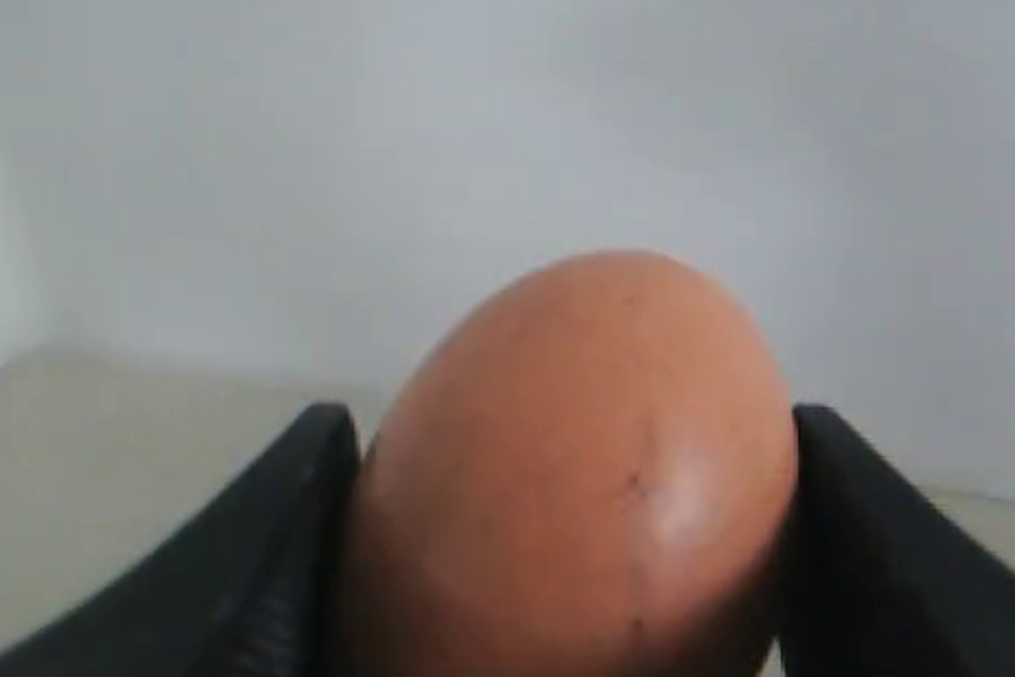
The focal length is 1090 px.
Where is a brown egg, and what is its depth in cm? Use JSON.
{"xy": [573, 490], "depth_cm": 9.4}
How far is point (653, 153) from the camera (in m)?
0.53
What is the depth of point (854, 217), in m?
0.49
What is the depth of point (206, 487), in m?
0.62
